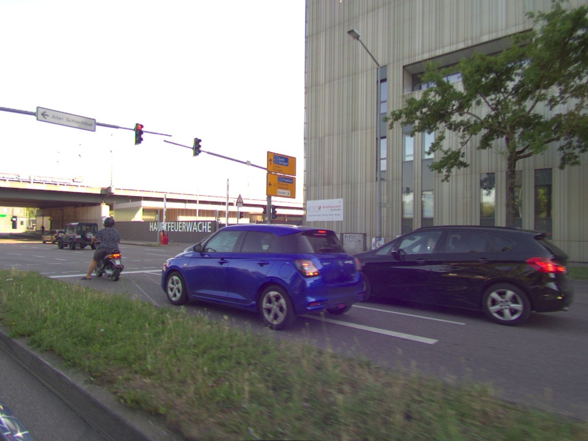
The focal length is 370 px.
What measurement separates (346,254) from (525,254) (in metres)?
2.83

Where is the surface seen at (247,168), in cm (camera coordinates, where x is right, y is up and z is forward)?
(-263, 282, 2043)

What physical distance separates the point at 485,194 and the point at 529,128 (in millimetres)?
5183

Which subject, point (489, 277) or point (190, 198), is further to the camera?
point (190, 198)

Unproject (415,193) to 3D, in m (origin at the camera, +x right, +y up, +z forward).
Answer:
(7.82, 1.71, 23.84)

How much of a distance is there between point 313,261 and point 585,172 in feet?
65.0

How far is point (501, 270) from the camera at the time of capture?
19.4 ft

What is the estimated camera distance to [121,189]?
53.5m

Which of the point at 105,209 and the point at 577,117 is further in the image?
the point at 105,209

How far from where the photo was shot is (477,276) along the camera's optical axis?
20.2 ft

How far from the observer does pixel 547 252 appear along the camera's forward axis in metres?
5.62

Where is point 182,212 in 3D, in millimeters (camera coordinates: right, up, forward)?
(-15963, 1166, 52017)

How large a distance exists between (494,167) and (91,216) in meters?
53.2

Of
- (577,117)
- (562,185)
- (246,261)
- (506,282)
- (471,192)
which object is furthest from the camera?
(471,192)

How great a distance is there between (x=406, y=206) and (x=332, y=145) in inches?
289

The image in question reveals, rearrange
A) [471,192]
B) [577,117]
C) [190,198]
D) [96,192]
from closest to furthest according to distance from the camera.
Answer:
[577,117] < [471,192] < [96,192] < [190,198]

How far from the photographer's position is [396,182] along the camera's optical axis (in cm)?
2475

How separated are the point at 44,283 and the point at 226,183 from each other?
2244cm

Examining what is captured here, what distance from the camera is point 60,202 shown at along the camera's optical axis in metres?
51.2

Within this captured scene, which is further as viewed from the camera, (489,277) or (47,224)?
(47,224)

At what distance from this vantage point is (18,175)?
147ft

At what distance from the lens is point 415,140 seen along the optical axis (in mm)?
26149

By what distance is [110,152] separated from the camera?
2052 inches
